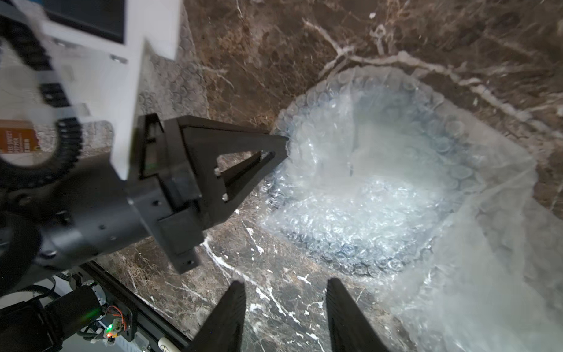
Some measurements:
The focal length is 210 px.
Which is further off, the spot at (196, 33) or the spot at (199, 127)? The spot at (196, 33)
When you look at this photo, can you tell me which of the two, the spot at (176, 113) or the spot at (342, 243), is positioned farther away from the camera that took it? The spot at (176, 113)
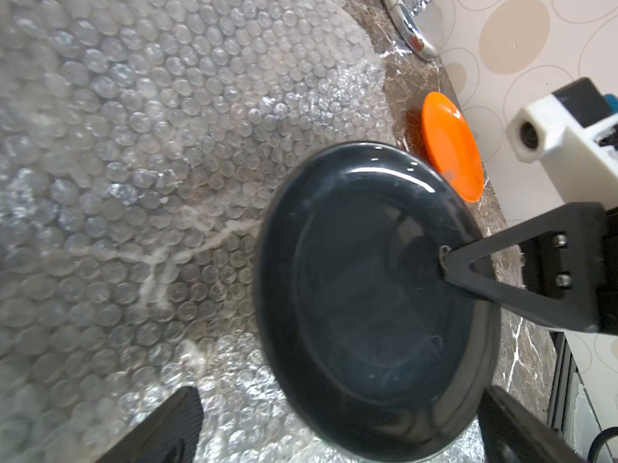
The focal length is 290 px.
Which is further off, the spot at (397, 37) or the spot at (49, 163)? The spot at (397, 37)
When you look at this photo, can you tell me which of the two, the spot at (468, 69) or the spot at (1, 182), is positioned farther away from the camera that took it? The spot at (468, 69)
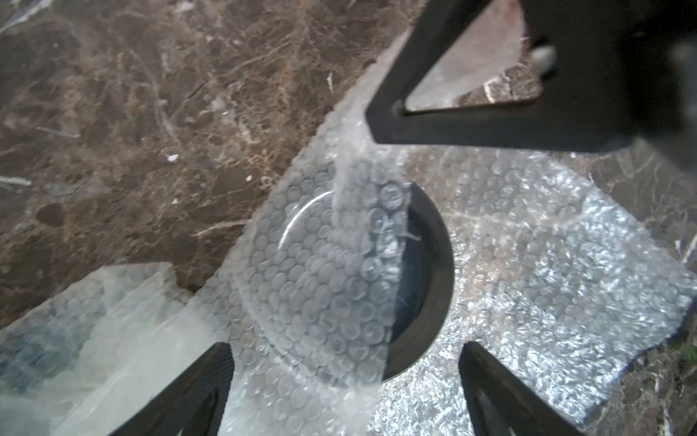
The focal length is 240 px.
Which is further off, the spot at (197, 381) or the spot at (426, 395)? The spot at (426, 395)
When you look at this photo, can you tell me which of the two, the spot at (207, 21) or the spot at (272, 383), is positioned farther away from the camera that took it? The spot at (207, 21)
